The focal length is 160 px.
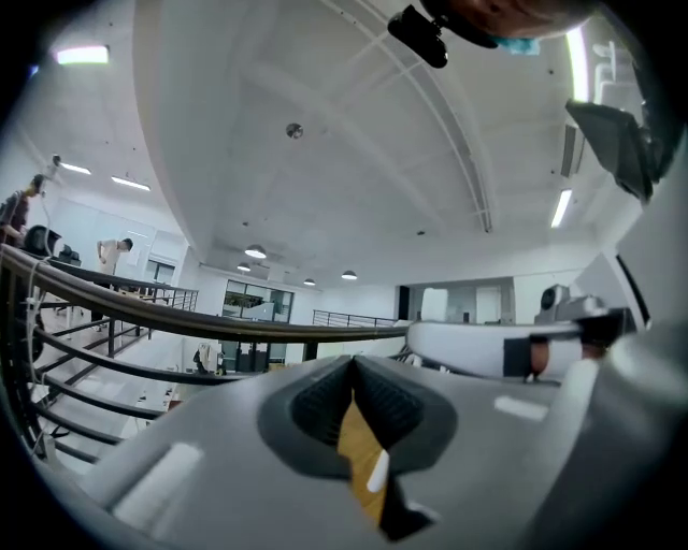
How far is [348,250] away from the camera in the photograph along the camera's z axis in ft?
18.706

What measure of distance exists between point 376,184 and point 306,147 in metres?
1.442

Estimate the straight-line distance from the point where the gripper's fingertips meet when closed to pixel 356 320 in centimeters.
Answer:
594.9

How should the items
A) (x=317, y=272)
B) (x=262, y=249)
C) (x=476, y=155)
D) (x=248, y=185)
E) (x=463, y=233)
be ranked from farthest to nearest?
(x=317, y=272) > (x=463, y=233) > (x=262, y=249) > (x=248, y=185) > (x=476, y=155)

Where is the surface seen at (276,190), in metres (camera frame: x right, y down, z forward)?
(-1.499, -1.799, 3.092)

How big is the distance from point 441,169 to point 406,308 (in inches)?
176.34

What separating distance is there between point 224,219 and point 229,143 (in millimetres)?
2537

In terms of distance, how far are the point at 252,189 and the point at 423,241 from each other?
4825 mm

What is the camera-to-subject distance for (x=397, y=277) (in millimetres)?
5188

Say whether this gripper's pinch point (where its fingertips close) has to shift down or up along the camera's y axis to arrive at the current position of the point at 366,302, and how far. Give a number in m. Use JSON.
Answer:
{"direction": "down", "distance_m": 0.970}

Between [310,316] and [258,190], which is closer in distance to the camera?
[258,190]

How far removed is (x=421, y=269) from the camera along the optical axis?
15.467 feet

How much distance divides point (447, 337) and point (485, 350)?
0.022 meters

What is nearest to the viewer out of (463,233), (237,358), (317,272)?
(463,233)

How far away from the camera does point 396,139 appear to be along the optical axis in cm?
193.8

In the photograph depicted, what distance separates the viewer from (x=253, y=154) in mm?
2186

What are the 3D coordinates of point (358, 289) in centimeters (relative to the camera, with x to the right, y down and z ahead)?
(44.3, 57.6, 610.9)

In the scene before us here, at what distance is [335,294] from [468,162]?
19.318 ft

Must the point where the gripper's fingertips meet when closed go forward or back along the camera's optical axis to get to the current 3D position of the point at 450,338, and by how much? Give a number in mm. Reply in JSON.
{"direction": "back", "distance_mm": 32}

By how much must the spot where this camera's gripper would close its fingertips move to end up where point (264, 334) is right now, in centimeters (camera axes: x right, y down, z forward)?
(-31.7, 17.5, 44.4)

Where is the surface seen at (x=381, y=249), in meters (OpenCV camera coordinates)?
(1.193, -0.862, 5.543)

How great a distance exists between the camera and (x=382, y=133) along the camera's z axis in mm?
1883

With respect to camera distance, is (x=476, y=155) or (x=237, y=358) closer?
(x=476, y=155)

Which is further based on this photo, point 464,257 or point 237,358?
point 237,358

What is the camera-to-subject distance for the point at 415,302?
5536 mm

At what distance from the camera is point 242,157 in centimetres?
221.1

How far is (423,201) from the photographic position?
317.6 cm
